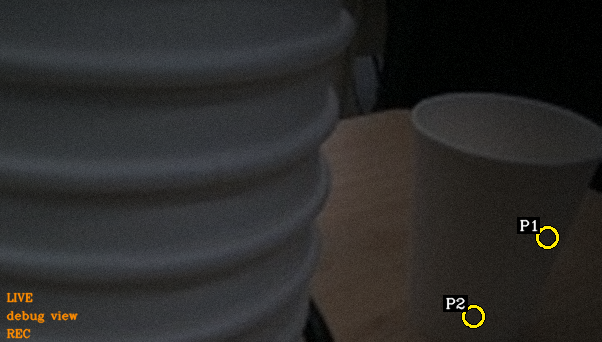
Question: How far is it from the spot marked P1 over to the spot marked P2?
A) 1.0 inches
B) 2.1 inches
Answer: B

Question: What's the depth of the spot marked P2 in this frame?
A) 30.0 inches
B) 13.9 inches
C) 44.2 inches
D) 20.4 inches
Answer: B

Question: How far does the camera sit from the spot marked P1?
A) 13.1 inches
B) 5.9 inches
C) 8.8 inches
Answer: A

